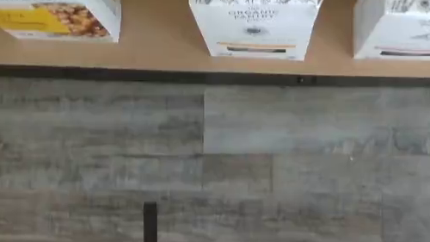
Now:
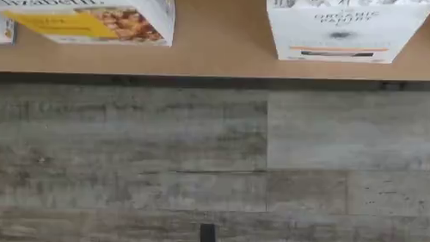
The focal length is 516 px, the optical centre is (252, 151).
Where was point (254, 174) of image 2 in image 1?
[192, 158]
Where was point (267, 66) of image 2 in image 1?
[201, 62]
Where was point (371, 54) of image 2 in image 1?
[284, 51]
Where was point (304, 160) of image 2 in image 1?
[235, 146]
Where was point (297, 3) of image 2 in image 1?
[213, 0]
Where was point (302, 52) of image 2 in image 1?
[228, 48]
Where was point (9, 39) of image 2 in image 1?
out of view
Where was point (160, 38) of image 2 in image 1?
[107, 34]
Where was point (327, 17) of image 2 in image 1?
[238, 14]
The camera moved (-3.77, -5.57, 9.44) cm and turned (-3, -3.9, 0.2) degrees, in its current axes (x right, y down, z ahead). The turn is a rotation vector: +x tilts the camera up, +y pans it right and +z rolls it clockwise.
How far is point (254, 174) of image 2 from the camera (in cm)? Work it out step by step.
Match in image 1: (192, 158)
Lens distortion: small
Without the rotation = (192, 158) rotated by (3, 3.9, -0.2) degrees = (227, 131)
Disparity in y = 131 - 174 = -43 px
Pixels from centre = 131 - 151 = -20 px
Depth = (focal length * move down - pixels from centre * move ahead) / disparity = (516 * (-5.57) - (-20) * 9.44) / (-43) = (-2874.12 - (-188.8)) / (-43) = -2685.32 / (-43) = 62.4 cm
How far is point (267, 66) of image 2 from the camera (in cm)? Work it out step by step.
Match in image 1: (201, 62)
Lens distortion: small
Without the rotation = (201, 62) rotated by (3, 3.9, -0.2) degrees = (236, 34)
Disparity in y = 34 - 66 = -32 px
Pixels from centre = 34 - 151 = -117 px
Depth = (focal length * move down - pixels from centre * move ahead) / disparity = (516 * (-5.57) - (-117) * 9.44) / (-32) = (-2874.12 - (-1104.48)) / (-32) = -1769.64 / (-32) = 55.3 cm
